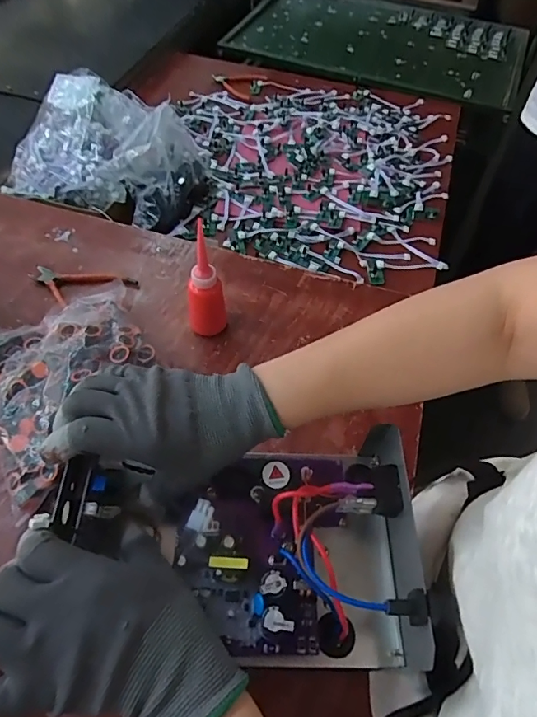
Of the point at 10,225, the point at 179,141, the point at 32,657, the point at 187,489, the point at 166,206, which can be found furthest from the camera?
the point at 179,141

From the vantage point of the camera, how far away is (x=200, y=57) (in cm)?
127.0

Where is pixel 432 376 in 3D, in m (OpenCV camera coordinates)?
(0.113, 0.012, 0.314)

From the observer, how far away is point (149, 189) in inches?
31.72

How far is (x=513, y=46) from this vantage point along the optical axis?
54.29 inches

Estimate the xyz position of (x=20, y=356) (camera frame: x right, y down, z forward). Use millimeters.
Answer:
(-289, -2, 532)

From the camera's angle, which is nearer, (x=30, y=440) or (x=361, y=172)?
(x=30, y=440)

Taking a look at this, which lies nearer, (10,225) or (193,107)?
(10,225)

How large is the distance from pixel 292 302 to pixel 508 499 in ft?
1.514

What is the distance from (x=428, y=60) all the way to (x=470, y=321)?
1412 millimetres

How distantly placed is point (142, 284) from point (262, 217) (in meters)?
0.319

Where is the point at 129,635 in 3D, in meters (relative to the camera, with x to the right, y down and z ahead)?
(-0.074, 0.148, 0.244)

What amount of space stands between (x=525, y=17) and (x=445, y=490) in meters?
1.664

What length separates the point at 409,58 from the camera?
1343mm

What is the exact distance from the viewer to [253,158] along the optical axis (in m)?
0.978

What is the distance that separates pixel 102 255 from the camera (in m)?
0.689

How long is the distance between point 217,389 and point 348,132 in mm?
929

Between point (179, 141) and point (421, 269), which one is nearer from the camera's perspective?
point (421, 269)

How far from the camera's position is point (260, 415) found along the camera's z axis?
31.7 cm

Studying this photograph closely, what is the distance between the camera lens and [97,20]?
1328 millimetres

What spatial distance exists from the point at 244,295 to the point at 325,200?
1.179 feet

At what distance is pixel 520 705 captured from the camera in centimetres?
18.0

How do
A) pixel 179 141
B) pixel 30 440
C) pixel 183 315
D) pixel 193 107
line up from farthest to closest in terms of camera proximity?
pixel 193 107, pixel 179 141, pixel 183 315, pixel 30 440
